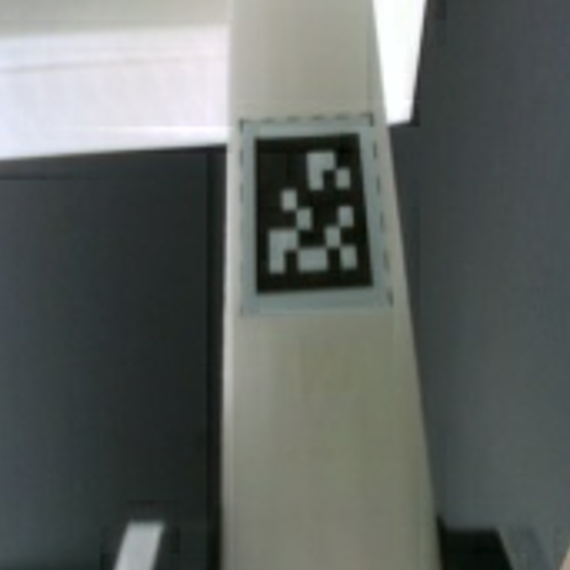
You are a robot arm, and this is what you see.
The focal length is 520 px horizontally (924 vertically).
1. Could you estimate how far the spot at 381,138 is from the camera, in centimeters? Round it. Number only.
9
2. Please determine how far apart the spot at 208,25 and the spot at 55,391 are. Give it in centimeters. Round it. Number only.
18
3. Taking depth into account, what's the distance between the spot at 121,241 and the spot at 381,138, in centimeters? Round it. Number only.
19
